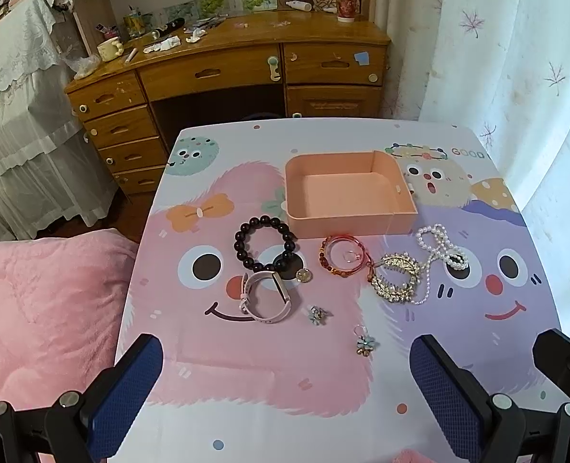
viewer distance to the spot at 301,170:
47 cm
the spot at 303,336 z-depth:
33 cm
viewer distance to the spot at 131,178:
123 cm
larger camera distance the spot at 295,413 or the spot at 403,201:
the spot at 403,201
direct distance the spot at 415,315–the spot at 403,201:
17 cm
camera-to-spot at 415,315 distance:
34 cm
